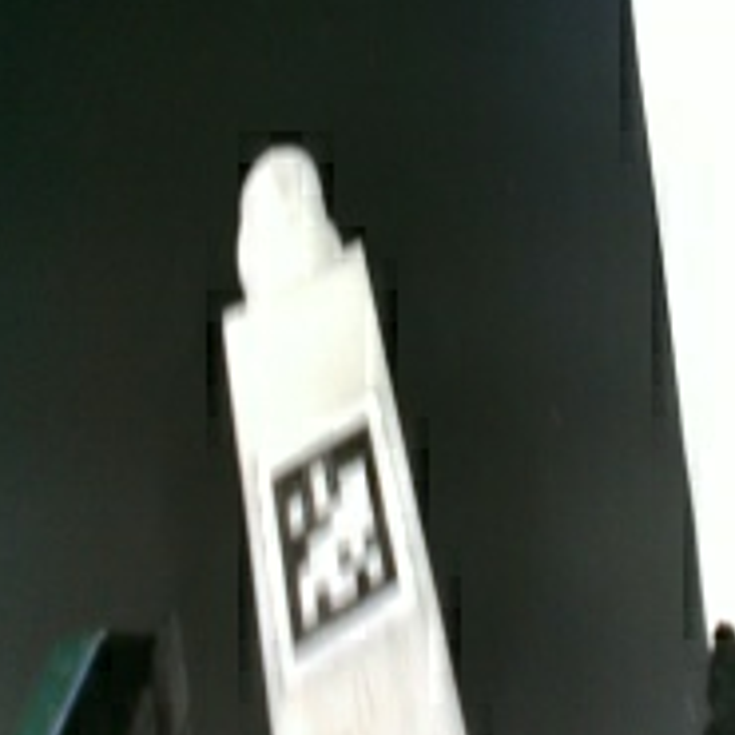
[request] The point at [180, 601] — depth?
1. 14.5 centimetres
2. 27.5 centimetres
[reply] 1
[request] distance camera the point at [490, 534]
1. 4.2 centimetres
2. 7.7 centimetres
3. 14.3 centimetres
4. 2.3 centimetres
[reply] 3
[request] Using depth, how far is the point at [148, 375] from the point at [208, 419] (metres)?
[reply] 0.018 metres.
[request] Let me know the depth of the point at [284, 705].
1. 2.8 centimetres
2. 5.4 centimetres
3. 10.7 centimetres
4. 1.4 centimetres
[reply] 3
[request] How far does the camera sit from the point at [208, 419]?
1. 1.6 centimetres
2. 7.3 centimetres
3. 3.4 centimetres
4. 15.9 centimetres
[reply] 4
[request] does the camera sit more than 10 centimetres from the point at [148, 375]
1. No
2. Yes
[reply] 2
